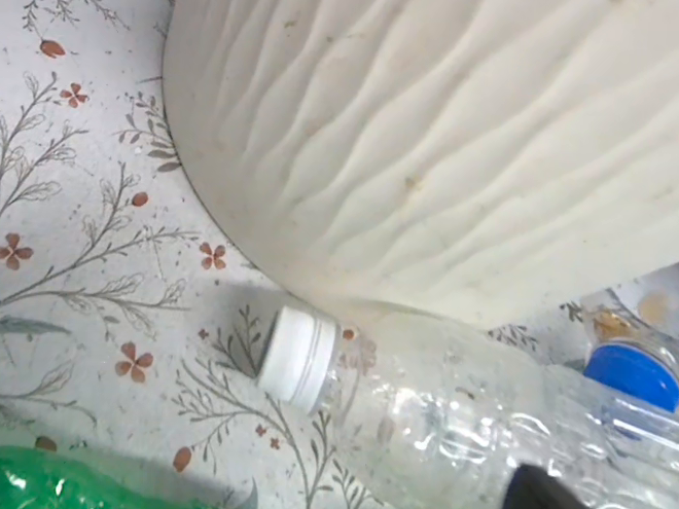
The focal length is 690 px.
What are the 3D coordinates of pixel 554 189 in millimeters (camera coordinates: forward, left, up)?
(199, -52, 17)

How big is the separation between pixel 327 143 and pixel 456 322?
10.2 cm

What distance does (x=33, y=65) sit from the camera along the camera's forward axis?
0.944 ft

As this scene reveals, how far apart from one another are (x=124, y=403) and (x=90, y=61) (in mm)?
146

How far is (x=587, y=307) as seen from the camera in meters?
0.371

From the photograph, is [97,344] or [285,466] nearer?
[97,344]

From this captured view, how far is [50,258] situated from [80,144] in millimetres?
52

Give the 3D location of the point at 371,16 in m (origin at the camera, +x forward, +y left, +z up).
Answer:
(0.177, -0.008, 0.056)

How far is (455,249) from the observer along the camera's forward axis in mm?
238

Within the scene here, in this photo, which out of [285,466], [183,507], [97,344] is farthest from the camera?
[285,466]

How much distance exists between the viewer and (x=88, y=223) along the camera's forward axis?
27.6cm

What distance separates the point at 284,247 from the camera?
0.280 m

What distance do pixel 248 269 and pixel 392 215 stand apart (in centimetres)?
9.0

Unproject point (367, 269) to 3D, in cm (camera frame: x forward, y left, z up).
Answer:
(26.6, -0.8, -0.4)

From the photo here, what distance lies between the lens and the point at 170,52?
0.959 feet

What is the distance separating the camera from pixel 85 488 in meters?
0.211

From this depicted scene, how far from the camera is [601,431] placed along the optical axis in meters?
0.278

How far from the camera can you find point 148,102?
0.309 metres

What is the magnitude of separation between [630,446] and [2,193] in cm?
24.0

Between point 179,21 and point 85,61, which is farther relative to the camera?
point 85,61

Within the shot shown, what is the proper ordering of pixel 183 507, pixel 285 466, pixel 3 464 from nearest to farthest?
pixel 3 464 → pixel 183 507 → pixel 285 466

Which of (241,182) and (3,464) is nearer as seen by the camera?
(3,464)

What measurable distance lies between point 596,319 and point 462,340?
119 mm
